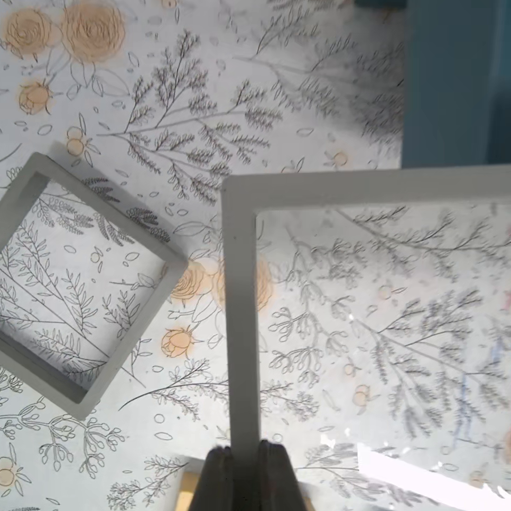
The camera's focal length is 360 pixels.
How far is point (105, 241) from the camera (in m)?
0.231
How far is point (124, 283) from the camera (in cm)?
23.2
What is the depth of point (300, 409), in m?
0.236
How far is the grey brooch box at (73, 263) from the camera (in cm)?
20.5
